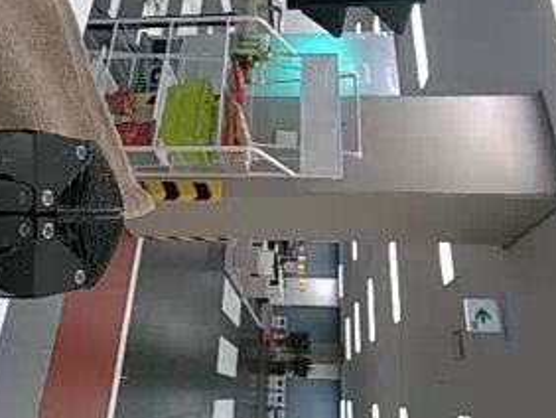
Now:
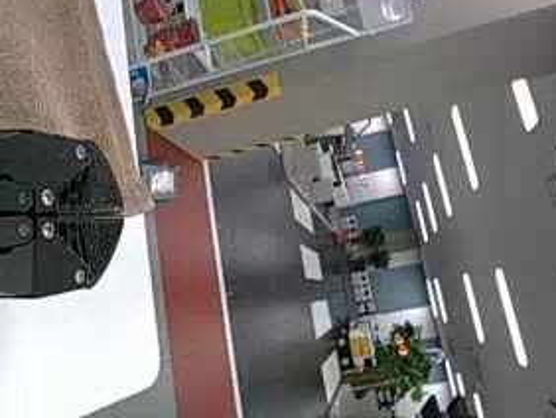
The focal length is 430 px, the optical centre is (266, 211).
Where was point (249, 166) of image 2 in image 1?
[187, 249]
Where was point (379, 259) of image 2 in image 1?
[300, 366]
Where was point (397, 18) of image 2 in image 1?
[329, 171]
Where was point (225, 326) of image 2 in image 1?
[108, 413]
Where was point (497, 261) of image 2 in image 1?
[404, 400]
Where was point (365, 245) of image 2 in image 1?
[290, 349]
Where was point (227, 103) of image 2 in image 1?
[171, 196]
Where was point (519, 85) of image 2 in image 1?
[444, 246]
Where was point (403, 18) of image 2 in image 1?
[334, 173]
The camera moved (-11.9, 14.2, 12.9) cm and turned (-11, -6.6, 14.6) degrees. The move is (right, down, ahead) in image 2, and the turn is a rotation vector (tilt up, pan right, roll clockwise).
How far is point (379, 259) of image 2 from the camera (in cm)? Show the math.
Same point in image 1: (300, 366)
Lens distortion: small
With the camera's turn undone = (300, 366) rotated by (11, 6.6, -14.6) degrees = (374, 261)
Shift in x = 374 - 379 = -5 px, too small to triangulate
Depth by eye ≈ 1264.7 cm
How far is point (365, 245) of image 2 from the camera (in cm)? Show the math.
Same point in image 1: (290, 349)
Lens distortion: small
With the camera's turn undone = (290, 349) rotated by (11, 6.6, -14.6) degrees = (361, 248)
Shift in x = 361 - 365 = -4 px, too small to triangulate
Depth by eye ≈ 1281.5 cm
